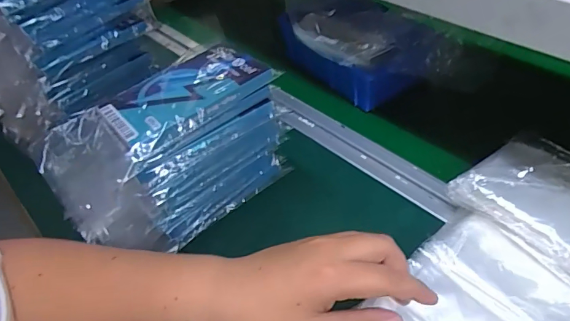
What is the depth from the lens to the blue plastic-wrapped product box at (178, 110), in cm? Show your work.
Opposite edges: (120, 136), (250, 56)
Real size parallel to the image plane: about 13.3 cm
Apparent size = sqrt((250 - 120)^2 + (136 - 56)^2) = 153 px
Focal length: about 420 px
Depth = focal length * real size / apparent size = 420 * 13.3 / 153 = 36.5 cm
